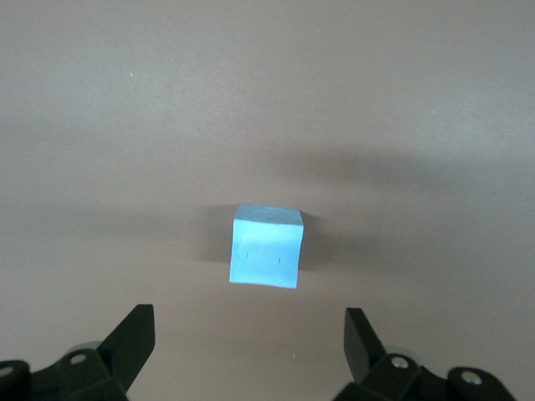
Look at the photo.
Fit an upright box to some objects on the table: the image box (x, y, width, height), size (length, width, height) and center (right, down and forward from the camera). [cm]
1. light blue cube: [230, 205, 73, 83], [6.3, 6.0, 5.6], [-0.1, 4.0, 31.6] cm

